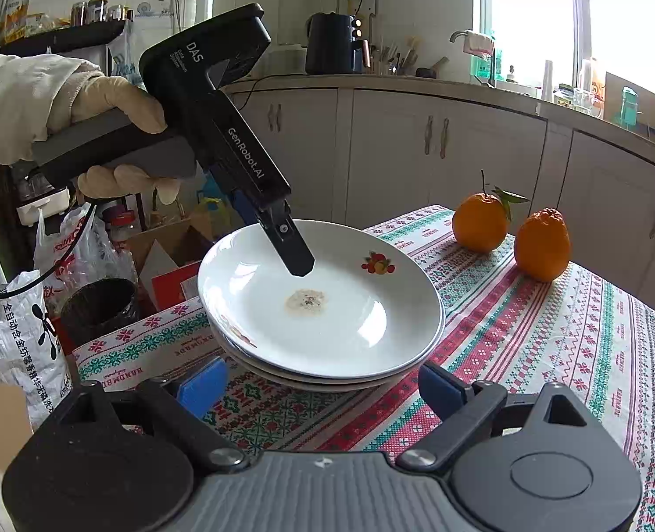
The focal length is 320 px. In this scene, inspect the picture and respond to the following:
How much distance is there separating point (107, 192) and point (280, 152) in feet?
4.927

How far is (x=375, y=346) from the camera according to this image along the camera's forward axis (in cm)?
22.5

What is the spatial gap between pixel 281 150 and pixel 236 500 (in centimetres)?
167.7

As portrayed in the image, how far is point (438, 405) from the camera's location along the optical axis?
4.41 inches

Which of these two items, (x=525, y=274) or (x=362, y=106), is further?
(x=362, y=106)

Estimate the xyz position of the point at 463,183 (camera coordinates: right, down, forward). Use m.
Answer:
(0.468, -0.292, 1.040)

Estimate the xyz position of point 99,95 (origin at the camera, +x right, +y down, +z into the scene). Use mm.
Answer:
(-155, -121, 162)

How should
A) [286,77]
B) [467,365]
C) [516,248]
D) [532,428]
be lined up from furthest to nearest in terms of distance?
[286,77] > [516,248] > [467,365] > [532,428]

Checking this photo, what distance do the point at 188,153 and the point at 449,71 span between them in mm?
1564

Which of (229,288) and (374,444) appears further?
(229,288)

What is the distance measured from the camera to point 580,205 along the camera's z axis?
775mm

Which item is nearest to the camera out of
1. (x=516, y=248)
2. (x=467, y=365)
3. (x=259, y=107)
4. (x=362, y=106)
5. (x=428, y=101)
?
(x=467, y=365)

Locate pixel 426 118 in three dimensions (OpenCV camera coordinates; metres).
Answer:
(0.348, -0.524, 1.034)

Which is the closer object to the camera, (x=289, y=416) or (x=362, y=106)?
(x=289, y=416)

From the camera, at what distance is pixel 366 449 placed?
17.4cm

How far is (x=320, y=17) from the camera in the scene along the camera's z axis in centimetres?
113.3

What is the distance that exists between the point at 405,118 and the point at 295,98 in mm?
581

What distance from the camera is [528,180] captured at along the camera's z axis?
2.869 ft

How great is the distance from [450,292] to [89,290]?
0.975m

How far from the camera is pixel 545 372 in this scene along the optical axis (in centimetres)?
22.7

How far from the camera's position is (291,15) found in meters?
1.615

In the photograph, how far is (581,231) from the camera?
0.798m

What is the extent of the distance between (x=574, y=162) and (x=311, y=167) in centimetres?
111.7
